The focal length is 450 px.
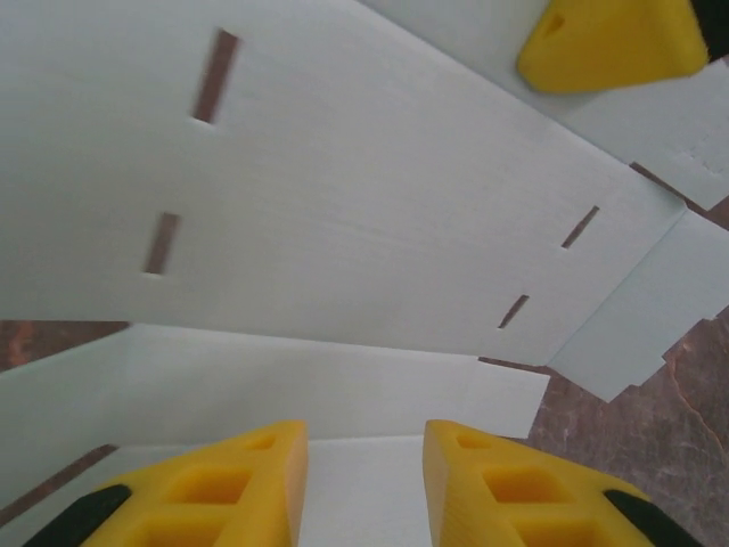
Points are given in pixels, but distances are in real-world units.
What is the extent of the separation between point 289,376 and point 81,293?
71mm

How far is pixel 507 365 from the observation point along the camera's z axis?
22.0cm

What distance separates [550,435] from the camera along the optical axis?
0.293 m

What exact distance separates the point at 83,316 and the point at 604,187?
6.84 inches

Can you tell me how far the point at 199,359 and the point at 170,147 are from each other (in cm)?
6.7

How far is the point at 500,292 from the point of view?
18.1 centimetres

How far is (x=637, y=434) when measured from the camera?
30.1cm

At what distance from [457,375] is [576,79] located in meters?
0.128

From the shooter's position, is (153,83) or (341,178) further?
(341,178)

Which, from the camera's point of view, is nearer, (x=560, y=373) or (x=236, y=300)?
(x=236, y=300)

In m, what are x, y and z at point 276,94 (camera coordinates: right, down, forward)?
(-0.019, -0.042, 0.103)

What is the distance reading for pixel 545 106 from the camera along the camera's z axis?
5.13 inches

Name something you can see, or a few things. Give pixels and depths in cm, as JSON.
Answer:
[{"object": "card panel", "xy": [342, 228], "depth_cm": 13.4}]

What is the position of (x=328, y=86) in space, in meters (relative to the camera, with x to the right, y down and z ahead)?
(-0.007, -0.045, 0.106)

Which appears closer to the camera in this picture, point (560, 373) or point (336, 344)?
point (336, 344)

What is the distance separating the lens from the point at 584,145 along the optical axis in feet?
0.479

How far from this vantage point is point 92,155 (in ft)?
0.318

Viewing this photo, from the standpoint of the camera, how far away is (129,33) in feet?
0.284
